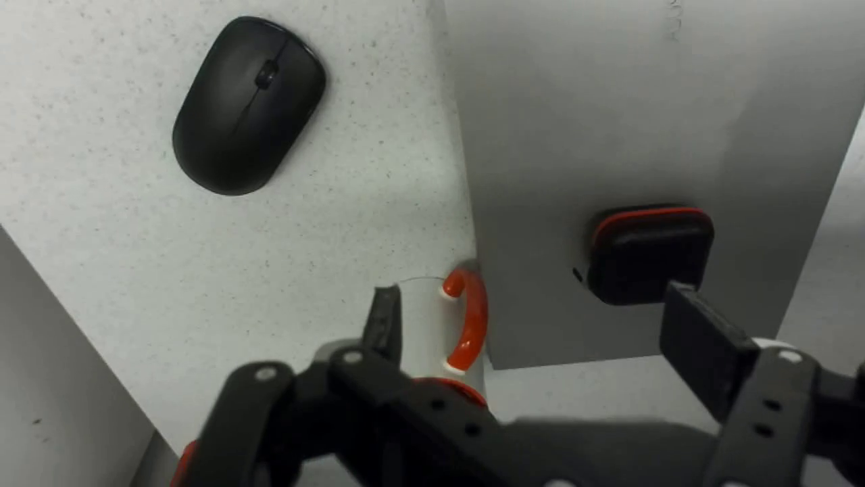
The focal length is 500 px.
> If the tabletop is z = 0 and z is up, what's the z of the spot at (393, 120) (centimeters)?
It's 0.0 centimeters up.
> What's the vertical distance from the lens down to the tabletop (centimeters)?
It's 29.3 centimeters up.
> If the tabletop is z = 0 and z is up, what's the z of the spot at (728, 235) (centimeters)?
It's 2.0 centimeters up.
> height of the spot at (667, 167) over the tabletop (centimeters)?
Its height is 2.0 centimeters.
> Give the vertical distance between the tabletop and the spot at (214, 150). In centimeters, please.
Its height is 2.4 centimeters.
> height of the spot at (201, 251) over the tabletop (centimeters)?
Its height is 0.0 centimeters.
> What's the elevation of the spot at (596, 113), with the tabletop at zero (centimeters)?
Its height is 1.9 centimeters.
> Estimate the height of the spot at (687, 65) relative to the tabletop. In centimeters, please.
Its height is 1.9 centimeters.
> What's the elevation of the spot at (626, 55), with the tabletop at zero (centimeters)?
Its height is 1.9 centimeters.
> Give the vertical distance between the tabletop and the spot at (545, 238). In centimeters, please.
It's 1.9 centimeters up.
